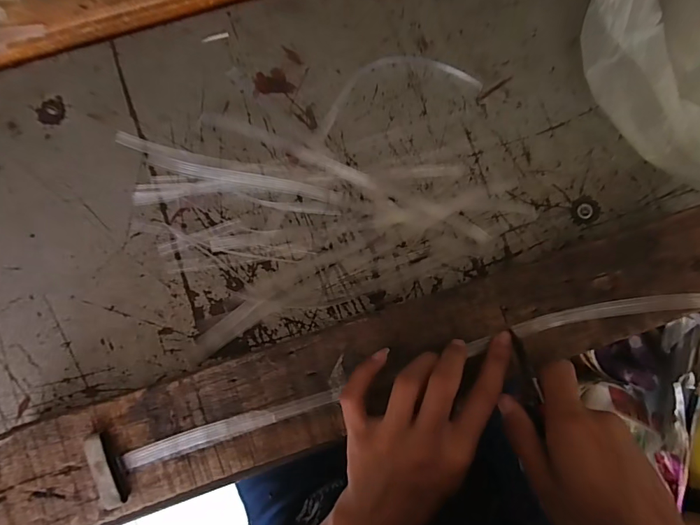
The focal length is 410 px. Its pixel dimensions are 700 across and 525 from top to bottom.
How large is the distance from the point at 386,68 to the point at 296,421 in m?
0.273

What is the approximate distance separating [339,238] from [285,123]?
0.101 metres

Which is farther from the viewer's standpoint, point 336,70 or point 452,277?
point 336,70

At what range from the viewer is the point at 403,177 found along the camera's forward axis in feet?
1.044

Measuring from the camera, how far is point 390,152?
1.060 ft

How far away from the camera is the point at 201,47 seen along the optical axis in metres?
0.348

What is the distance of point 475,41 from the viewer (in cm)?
33.4

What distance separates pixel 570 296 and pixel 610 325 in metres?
0.034

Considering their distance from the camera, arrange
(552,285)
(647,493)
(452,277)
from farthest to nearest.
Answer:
1. (452,277)
2. (552,285)
3. (647,493)

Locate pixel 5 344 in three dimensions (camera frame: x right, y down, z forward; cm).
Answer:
(-24.5, 6.1, 32.0)

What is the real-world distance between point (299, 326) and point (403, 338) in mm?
89

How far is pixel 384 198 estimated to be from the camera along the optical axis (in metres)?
0.316

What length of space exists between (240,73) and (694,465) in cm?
120.6

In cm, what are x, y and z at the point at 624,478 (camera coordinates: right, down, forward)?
(13.9, 10.9, 18.4)

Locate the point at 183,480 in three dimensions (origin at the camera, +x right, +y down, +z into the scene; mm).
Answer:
(-99, 133, 251)

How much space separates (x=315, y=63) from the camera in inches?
13.30

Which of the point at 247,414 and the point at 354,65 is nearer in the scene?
the point at 247,414

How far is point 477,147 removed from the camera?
320 mm

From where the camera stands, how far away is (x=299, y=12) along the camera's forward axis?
34.7cm

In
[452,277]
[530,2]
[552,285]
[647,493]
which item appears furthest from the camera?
[530,2]

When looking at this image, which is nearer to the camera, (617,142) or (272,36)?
(617,142)

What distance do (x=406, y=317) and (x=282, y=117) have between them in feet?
0.617

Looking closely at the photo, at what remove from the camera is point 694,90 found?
0.281m
